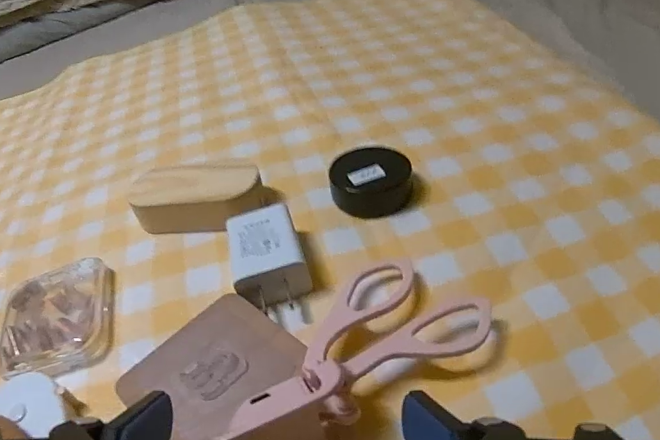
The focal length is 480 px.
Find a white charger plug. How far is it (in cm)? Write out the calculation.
Location: (267, 261)
Opposite edges: (231, 270), (300, 247)
Size in the image = √((300 - 231)² + (270 - 247)²) = 73 px
Real size ≈ 3.5 cm
Distance from the camera = focal length × real size / size in the image = 480 × 3.5 / 73 = 23.0 cm
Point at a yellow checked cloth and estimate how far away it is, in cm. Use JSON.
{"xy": [641, 293], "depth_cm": 18.8}
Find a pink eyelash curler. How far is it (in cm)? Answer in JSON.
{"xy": [296, 426], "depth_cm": 16.1}
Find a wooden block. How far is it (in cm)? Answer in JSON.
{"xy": [178, 198], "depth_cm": 27.2}
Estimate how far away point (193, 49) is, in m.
0.520
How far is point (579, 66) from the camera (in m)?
0.347
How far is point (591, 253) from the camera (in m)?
0.213
